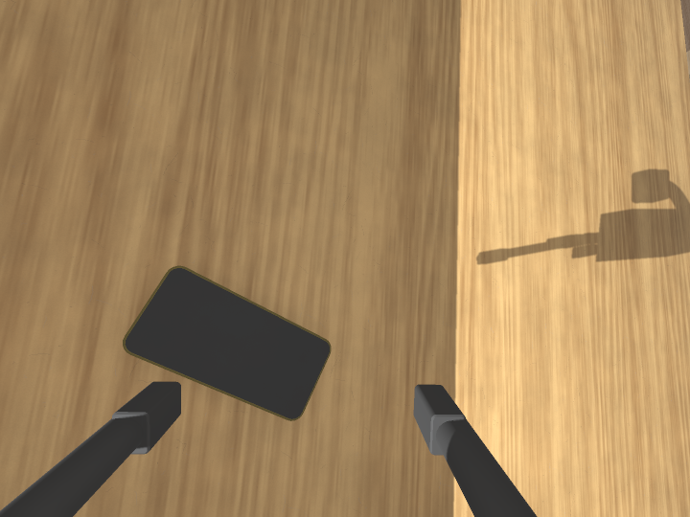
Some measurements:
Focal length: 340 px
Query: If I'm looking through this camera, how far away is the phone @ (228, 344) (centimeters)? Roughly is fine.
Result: About 28cm.
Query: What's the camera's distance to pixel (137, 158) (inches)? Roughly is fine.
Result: About 11in.
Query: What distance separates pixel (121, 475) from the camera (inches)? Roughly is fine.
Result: About 10in.
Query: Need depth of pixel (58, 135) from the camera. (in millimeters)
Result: About 260mm.
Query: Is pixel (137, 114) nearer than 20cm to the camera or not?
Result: No.
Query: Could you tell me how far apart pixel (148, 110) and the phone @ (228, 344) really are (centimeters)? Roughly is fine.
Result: About 21cm.
